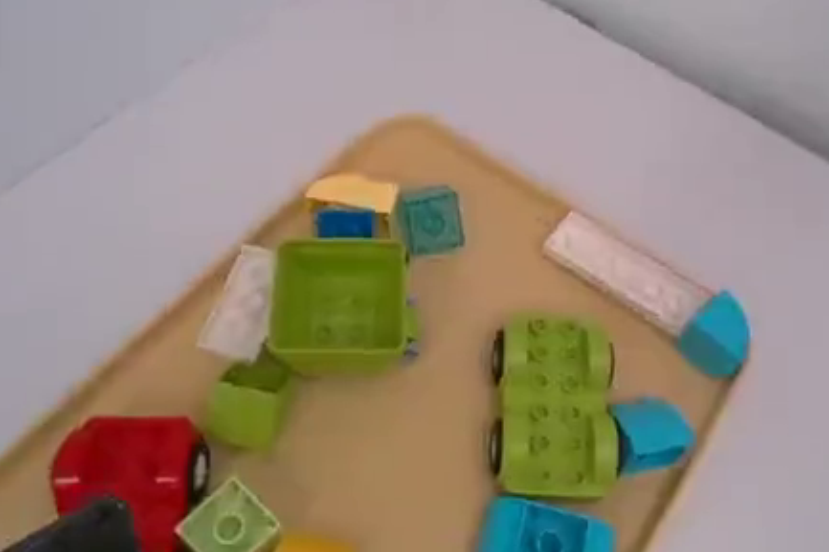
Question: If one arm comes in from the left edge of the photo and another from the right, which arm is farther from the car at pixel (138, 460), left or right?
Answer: right

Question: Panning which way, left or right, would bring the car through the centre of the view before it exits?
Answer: left

